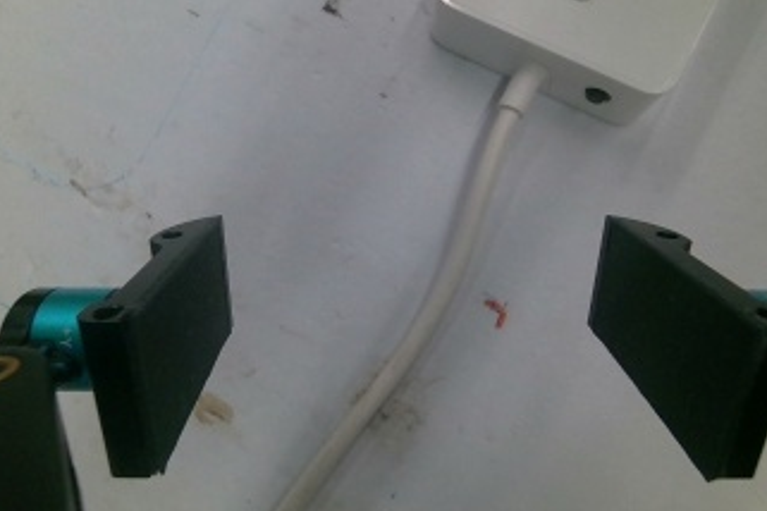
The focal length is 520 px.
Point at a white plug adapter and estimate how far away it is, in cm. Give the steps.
Location: (598, 17)
Endpoints: (436, 40), (698, 40)
Apparent size = 698 − 436 = 262 px
Actual size ≈ 8.7 cm
Distance from the camera = focal length × actual size ÷ apparent size = 520 × 8.7 ÷ 262 = 17.3 cm
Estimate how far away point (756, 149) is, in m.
0.187
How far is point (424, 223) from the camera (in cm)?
19.6
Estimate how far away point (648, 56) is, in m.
0.166
